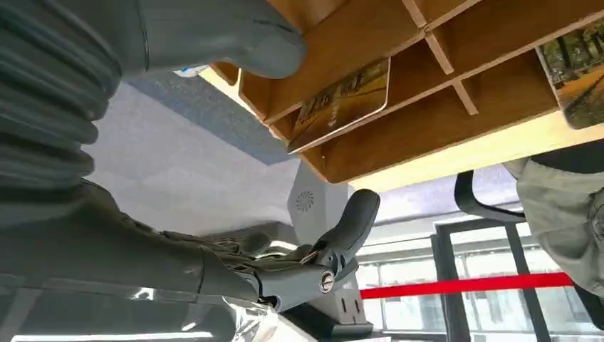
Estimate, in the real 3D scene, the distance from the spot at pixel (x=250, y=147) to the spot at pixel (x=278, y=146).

about 0.19 m

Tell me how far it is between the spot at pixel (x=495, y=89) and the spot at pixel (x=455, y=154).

about 0.33 m

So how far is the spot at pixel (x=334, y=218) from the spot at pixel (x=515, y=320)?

about 2.08 m

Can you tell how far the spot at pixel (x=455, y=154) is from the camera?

about 0.45 m

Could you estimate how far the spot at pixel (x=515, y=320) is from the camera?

about 2.34 m

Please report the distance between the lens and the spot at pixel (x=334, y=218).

about 1.27 m

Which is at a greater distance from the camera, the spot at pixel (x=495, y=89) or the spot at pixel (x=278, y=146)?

the spot at pixel (x=278, y=146)

